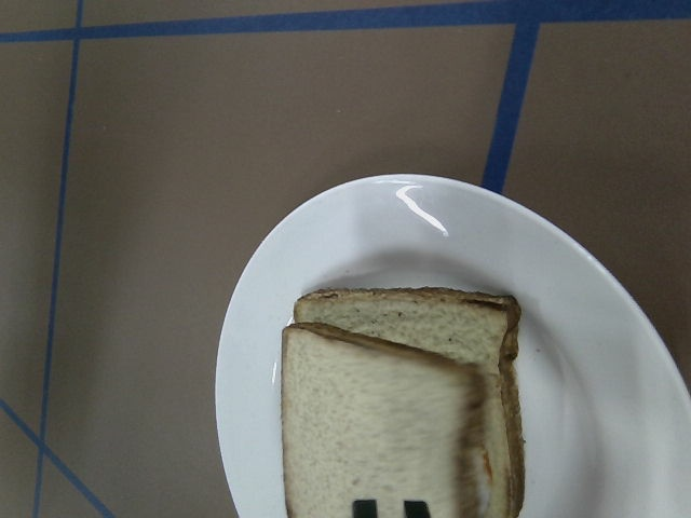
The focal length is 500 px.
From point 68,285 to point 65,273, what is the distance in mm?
13

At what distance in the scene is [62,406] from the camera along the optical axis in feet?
1.540

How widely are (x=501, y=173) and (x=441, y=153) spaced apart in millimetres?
31

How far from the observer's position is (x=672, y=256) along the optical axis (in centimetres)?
18.0

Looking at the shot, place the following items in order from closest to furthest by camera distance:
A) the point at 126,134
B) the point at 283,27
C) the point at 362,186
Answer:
the point at 362,186 < the point at 283,27 < the point at 126,134

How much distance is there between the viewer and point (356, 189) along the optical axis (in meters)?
0.219

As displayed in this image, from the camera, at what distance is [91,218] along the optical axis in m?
0.429

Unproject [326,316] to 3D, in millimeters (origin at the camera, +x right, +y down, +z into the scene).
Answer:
(-10, 29, 242)

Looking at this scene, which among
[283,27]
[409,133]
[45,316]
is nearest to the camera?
[409,133]

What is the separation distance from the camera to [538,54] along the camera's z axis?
206 mm

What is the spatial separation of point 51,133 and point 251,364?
1.145 ft

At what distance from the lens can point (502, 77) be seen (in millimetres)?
215

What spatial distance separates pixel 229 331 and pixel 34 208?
0.346 m

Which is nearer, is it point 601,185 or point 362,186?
point 601,185

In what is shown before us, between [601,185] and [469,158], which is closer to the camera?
[601,185]

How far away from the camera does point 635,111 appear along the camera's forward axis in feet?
0.609

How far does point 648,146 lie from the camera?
183 millimetres

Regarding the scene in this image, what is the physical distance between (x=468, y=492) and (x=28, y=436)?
505 mm

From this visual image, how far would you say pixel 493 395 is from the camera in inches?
7.68

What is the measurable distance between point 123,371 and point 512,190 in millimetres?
337

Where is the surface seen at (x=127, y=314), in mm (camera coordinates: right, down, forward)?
(-174, 46, 397)

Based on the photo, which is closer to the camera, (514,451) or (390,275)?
(514,451)

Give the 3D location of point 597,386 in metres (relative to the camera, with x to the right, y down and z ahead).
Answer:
(0.087, 0.045, 0.174)
